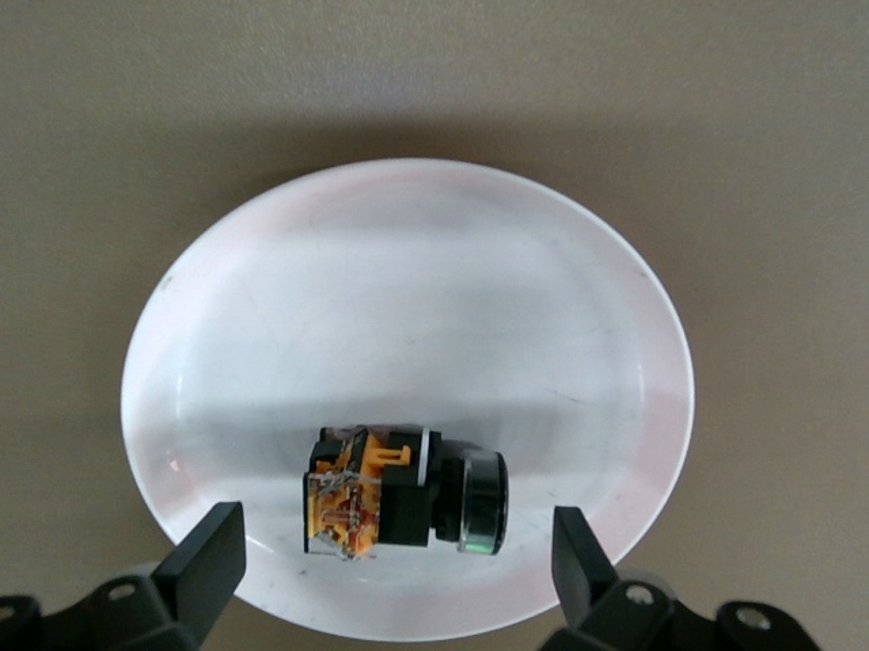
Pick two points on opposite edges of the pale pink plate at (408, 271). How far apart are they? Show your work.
Physical span: about 17.9 cm
Edges: (121, 401), (694, 401)
Apparent span = 694 - 121 = 573 px
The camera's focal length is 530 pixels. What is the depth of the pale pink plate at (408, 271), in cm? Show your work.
Depth = focal length * physical span / apparent span = 530 * 17.9 / 573 = 16.6 cm
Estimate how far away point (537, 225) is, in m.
0.155
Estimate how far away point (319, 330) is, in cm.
17.0
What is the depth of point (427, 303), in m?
0.168
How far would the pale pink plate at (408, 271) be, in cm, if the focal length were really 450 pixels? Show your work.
Depth = focal length * physical span / apparent span = 450 * 17.9 / 573 = 14.1 cm
